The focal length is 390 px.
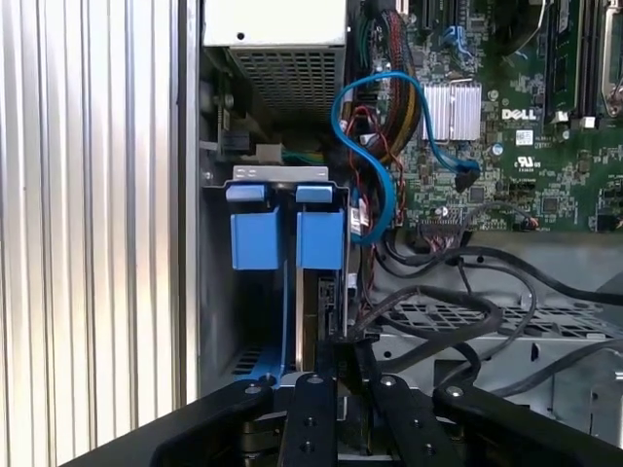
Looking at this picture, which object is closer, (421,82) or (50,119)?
(421,82)

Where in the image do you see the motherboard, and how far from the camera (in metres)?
(526, 136), 0.303 metres

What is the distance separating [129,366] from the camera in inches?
13.63

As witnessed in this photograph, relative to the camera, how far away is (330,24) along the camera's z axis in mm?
164

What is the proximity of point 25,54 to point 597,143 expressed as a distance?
489mm

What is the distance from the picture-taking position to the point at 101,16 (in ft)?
1.10

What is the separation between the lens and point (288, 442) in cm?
7.6

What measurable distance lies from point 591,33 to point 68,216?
44.9cm

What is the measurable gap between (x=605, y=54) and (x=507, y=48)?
0.316 feet

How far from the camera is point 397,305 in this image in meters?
0.30

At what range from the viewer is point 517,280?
321mm

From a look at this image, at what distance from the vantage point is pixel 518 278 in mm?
319

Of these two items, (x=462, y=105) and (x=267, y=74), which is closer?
(x=267, y=74)

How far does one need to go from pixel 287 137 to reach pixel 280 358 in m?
0.17

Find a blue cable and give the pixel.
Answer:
[387, 76]

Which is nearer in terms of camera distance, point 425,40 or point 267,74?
point 267,74

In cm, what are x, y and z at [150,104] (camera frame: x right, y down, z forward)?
(-14.1, -11.8, 33.7)

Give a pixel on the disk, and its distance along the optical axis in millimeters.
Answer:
(321, 238), 178 millimeters

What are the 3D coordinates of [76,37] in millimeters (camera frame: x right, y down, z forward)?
(-206, -178, 336)

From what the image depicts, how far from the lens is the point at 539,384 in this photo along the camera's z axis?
0.23 meters
